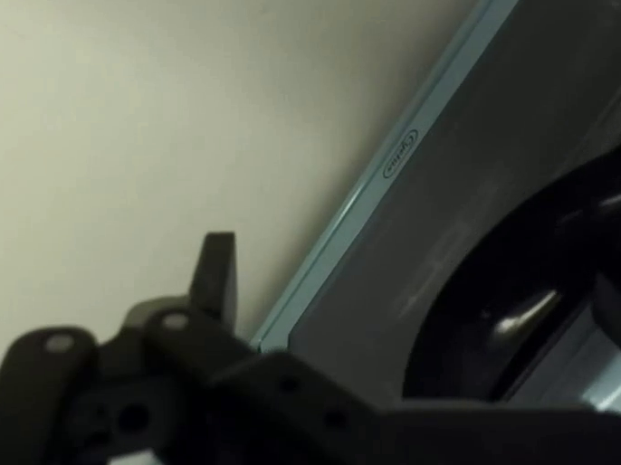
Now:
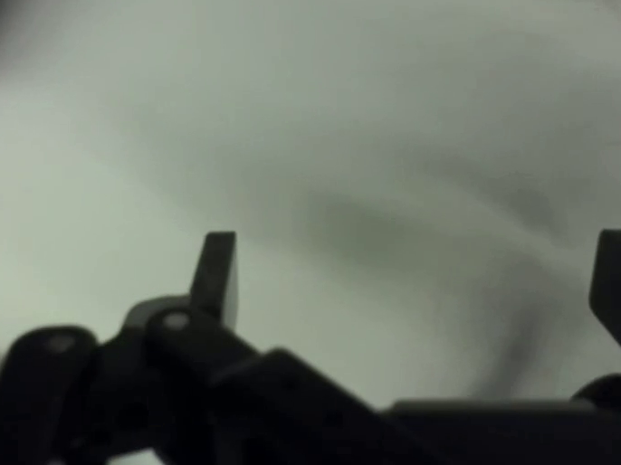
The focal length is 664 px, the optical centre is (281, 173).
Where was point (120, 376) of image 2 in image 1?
on the gripper
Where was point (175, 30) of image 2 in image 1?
out of view
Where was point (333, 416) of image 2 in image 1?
on the gripper
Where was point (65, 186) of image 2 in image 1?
out of view
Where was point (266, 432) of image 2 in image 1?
on the gripper
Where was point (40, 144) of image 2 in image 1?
out of view
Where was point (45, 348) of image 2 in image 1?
on the gripper
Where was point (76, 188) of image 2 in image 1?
out of view
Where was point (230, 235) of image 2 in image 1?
on the gripper
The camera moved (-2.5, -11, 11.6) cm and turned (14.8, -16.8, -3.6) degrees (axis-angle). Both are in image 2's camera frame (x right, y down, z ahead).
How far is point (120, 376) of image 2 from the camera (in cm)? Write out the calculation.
Same point in image 1: it moves with the camera, so can't triangulate
Depth by eye: about 11.1 cm
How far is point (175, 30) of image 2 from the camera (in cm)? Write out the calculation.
Same point in image 1: out of view, so can't triangulate
Depth by eye: about 18.9 cm
